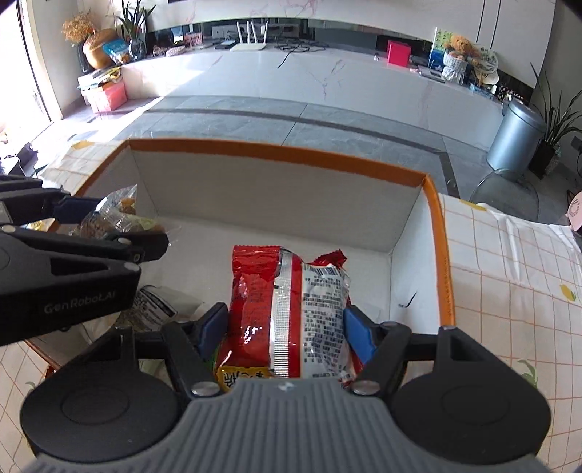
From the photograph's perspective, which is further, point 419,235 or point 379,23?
point 379,23

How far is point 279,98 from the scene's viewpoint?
1417 millimetres

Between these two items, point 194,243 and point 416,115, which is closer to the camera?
point 194,243

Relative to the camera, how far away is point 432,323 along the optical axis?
0.147m

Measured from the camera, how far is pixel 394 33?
1.123m

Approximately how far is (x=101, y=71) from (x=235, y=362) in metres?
2.254

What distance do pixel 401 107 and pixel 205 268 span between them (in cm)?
142.0

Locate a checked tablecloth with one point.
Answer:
[509,273]

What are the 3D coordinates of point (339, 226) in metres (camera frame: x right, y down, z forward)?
(0.050, -0.019, 0.264)

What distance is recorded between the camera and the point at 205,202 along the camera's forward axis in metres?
0.278

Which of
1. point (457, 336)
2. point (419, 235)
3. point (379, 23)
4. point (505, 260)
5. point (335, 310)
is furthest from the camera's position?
point (379, 23)

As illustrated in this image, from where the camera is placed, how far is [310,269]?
0.474ft

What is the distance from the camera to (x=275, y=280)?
0.139 meters

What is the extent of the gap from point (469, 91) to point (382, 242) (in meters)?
1.445

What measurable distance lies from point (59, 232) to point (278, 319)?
0.644 feet

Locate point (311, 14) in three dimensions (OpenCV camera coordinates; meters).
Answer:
(0.136, -1.328, 1.144)

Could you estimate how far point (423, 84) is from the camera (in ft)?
3.603

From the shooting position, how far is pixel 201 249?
28.6cm
